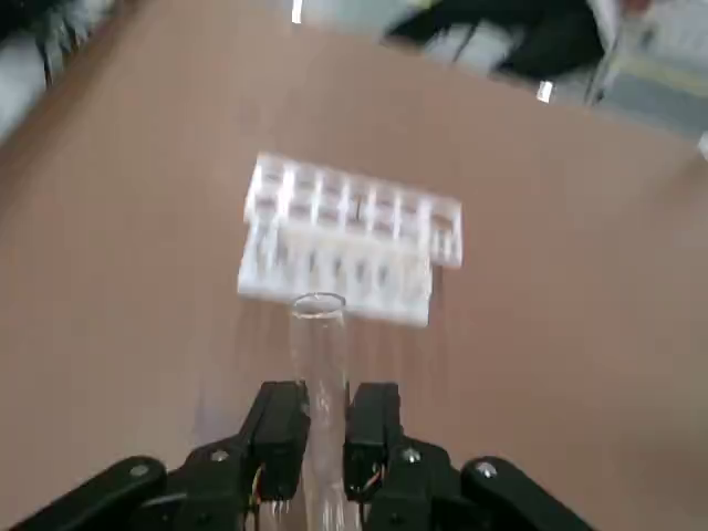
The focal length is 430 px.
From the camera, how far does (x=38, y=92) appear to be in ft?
1.72

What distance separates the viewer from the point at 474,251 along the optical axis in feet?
1.88

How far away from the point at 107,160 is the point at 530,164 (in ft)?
2.01

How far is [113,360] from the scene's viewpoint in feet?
1.29

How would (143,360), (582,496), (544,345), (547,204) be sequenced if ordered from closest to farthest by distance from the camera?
(143,360) → (582,496) → (544,345) → (547,204)

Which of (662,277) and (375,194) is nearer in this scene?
(375,194)

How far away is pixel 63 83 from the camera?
0.54 meters

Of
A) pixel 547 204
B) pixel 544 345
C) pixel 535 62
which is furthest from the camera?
pixel 535 62

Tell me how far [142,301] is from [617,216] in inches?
27.55

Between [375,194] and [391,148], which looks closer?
[375,194]

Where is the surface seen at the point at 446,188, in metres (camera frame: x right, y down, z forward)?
(0.129, -0.118, 0.620)

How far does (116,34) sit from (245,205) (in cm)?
34.5

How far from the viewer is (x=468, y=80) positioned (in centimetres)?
77.5

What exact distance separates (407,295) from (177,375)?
259 mm

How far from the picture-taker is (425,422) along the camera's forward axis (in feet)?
1.44

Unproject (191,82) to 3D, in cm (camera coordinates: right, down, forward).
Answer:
(-23.3, -26.5, 60.0)

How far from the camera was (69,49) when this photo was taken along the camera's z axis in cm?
57.3

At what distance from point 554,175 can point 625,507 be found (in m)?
0.48

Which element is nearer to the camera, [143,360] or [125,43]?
[143,360]

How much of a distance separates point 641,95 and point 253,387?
9.858 feet

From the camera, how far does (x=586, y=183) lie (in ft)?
2.33

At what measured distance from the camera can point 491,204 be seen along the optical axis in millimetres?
627

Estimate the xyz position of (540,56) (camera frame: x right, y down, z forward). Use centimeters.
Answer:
(61.9, -72.2, 143.6)
